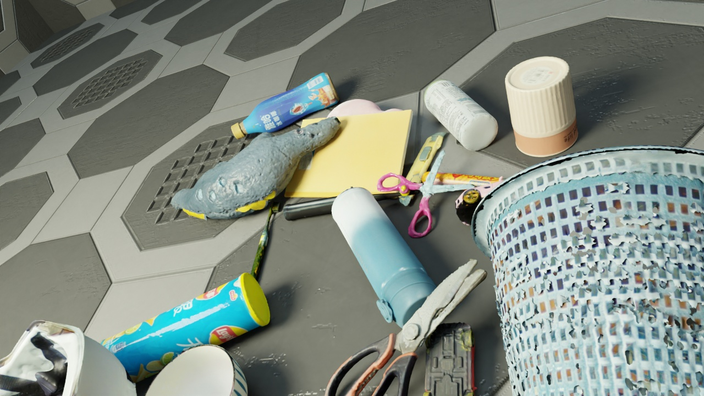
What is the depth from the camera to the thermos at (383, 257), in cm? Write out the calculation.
Edge pixels: (338, 195), (415, 311)
Real size across the view ~ 17.0 cm
Size in pixels = sqrt((415 - 338)**2 + (311 - 195)**2) = 139 px
Focal length ~ 500 px
Distance = focal length * real size / size in pixels = 500 * 17.0 / 139 = 61.2 cm
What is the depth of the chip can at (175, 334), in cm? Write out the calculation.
Edge pixels: (121, 362), (264, 294)
Real size across the view ~ 20.1 cm
Size in pixels = sqrt((264 - 121)**2 + (362 - 294)**2) = 158 px
Distance = focal length * real size / size in pixels = 500 * 20.1 / 158 = 63.6 cm
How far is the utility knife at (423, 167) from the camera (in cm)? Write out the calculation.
Edge pixels: (439, 131), (401, 203)
Real size across the view ~ 12.1 cm
Size in pixels = sqrt((439 - 401)**2 + (203 - 131)**2) = 81 px
Distance = focal length * real size / size in pixels = 500 * 12.1 / 81 = 74.7 cm
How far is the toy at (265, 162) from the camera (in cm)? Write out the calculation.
Edge pixels: (193, 217), (336, 118)
Real size across the view ~ 28.7 cm
Size in pixels = sqrt((336 - 193)**2 + (217 - 118)**2) = 174 px
Distance = focal length * real size / size in pixels = 500 * 28.7 / 174 = 82.5 cm
